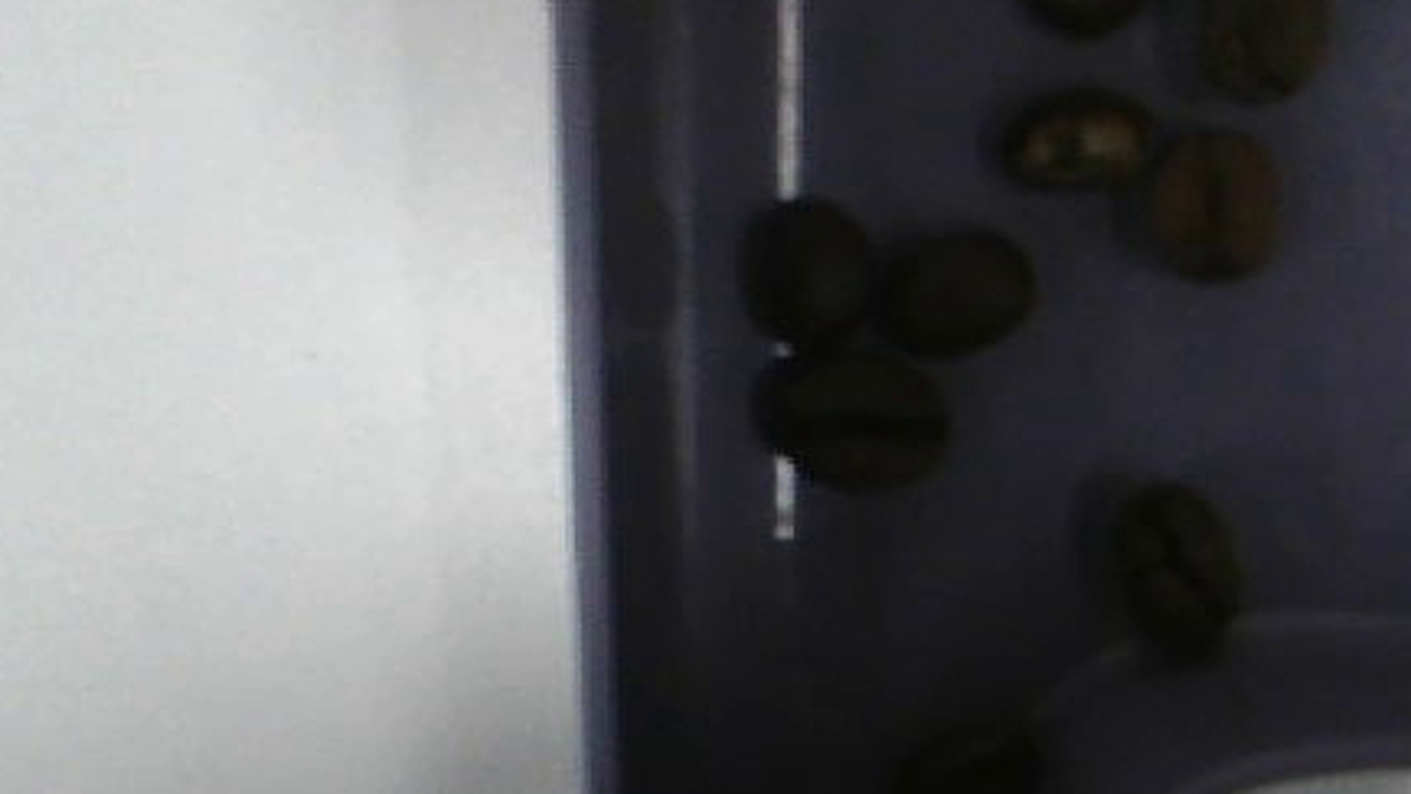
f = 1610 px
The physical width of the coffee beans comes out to 1.2 cm.
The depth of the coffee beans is 12.2 cm.
